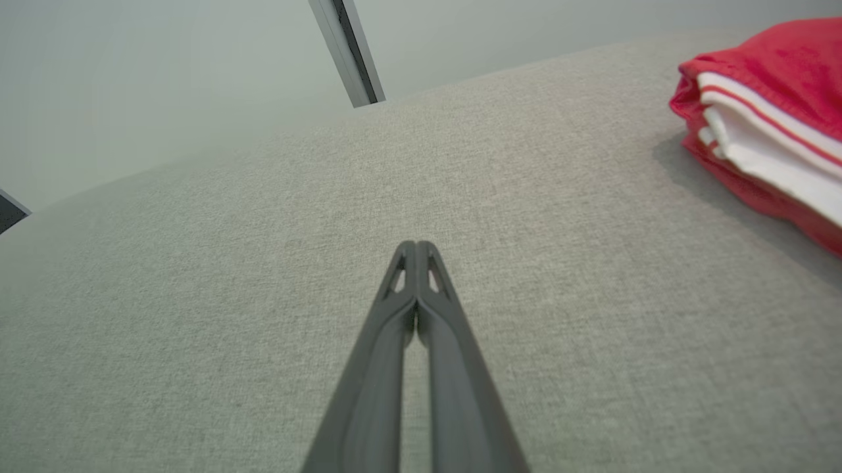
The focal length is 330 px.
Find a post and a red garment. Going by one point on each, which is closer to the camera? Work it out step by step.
Post: pixel (347, 53), depth ≈ 60.2 cm
Red garment: pixel (776, 73), depth ≈ 13.3 cm
Compare the depths: 13.3 < 60.2
Answer: red garment
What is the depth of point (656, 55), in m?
0.28
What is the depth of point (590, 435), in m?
0.11
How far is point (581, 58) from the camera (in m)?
0.32
